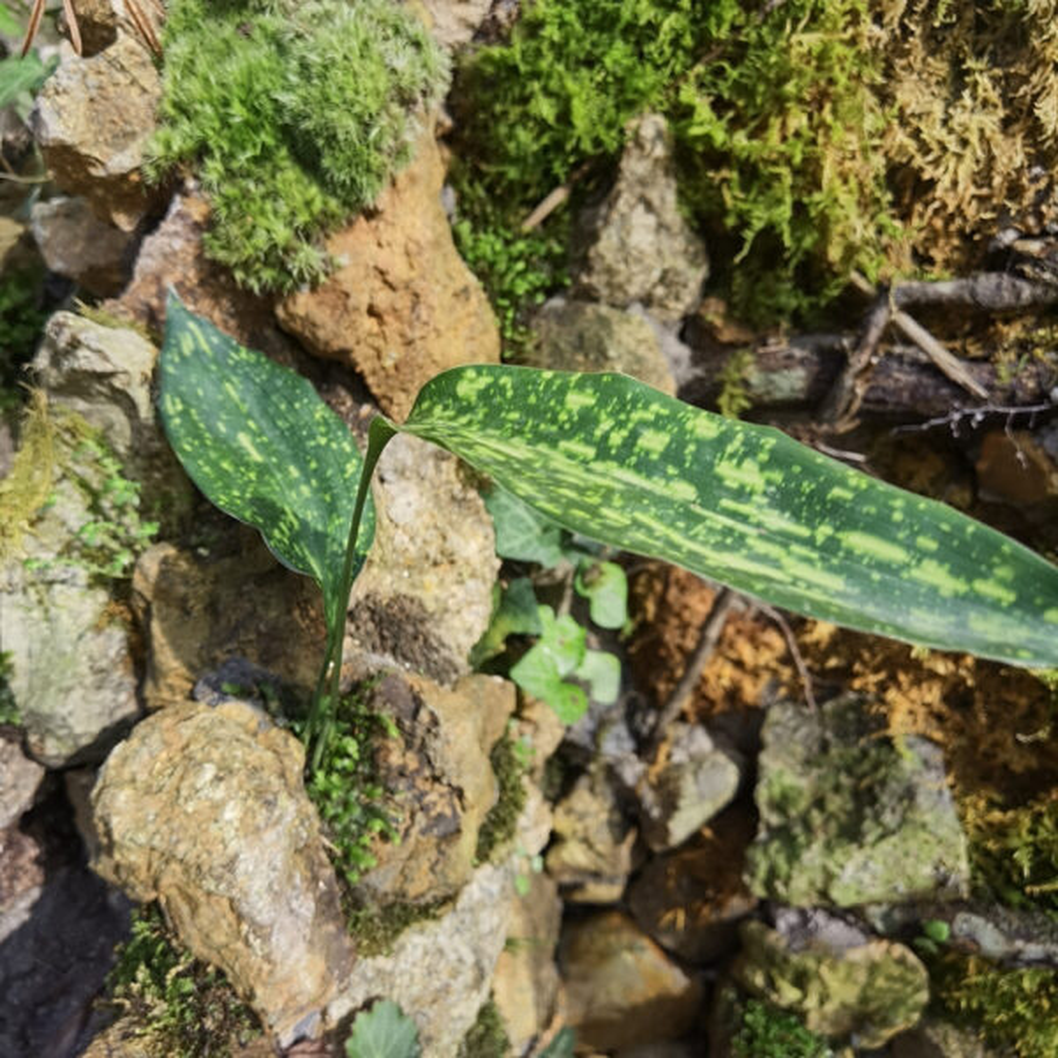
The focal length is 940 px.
- range to the speckled leaf at <261, 448> (centimeters): 37.1
- object width the speckled leaf at <261, 448> (centimeters): 5.8
- the gray rock at <230, 854>_width (centimeters): 7.1
